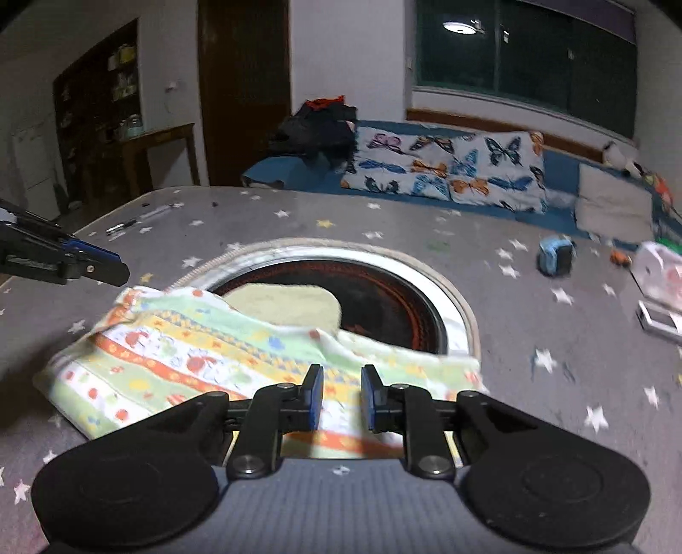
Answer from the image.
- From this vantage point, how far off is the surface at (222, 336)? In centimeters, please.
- Roughly 21.8 cm.
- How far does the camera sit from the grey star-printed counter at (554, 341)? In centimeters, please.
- The camera is 23.8 cm from the grey star-printed counter at (554, 341).
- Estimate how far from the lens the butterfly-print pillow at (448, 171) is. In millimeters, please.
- Around 1619 mm.
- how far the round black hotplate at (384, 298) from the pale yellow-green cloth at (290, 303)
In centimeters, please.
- roughly 8.9 cm
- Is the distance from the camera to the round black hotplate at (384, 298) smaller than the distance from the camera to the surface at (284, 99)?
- Yes
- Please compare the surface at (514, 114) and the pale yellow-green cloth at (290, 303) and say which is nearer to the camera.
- The closer one is the pale yellow-green cloth at (290, 303).
